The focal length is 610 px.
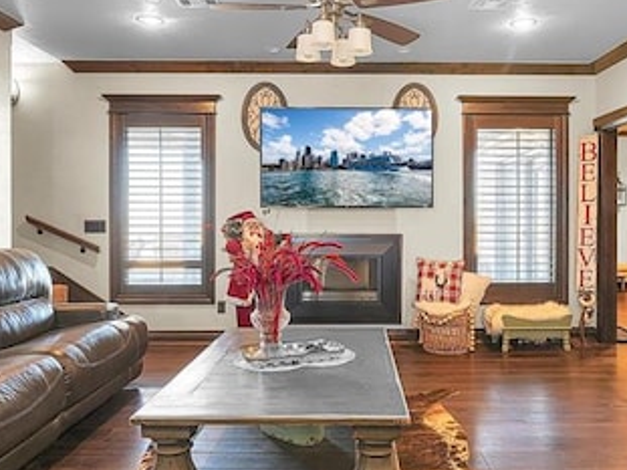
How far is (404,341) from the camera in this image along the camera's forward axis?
6.24m

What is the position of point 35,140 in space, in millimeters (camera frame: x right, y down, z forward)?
(-2869, -983, 6595)

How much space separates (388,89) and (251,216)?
11.9ft

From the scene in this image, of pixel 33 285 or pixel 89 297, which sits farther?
pixel 89 297

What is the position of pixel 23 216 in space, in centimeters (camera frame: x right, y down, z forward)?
(-302, -19, 664)

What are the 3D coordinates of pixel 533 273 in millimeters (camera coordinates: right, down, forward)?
(2325, 404, 6294)

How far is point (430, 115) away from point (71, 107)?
3695 mm

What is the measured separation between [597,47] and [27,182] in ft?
19.2

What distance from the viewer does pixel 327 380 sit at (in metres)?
2.81

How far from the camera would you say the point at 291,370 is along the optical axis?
9.80ft

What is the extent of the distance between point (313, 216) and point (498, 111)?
2.21 m

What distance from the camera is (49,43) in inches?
226

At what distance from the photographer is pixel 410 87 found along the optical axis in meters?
6.25

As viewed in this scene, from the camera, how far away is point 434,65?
243 inches

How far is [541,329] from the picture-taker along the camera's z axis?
5.75m

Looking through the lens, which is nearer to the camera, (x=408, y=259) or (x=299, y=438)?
(x=299, y=438)

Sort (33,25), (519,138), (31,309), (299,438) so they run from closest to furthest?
(299,438)
(31,309)
(33,25)
(519,138)

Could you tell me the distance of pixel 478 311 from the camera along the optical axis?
6230mm

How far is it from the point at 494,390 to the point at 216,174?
3.51 metres

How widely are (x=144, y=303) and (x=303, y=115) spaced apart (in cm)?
254

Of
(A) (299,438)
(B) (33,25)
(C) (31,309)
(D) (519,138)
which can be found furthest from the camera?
(D) (519,138)

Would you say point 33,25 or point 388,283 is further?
point 388,283

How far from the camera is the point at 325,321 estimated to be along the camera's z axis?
6.32 meters
